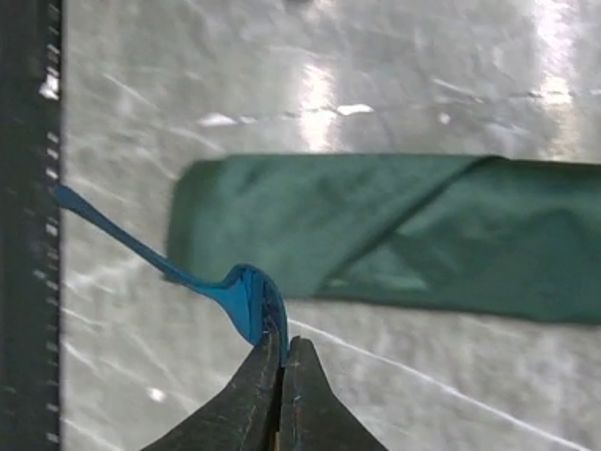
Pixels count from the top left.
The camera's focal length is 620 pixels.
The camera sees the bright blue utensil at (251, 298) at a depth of 15.9 cm.
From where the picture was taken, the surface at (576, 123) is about 33.1 cm away.
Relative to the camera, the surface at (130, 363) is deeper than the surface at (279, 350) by 26.9 cm.
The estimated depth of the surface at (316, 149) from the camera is 37.4 cm.
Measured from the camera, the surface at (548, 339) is 32.5 cm away.
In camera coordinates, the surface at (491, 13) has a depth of 35.0 cm.
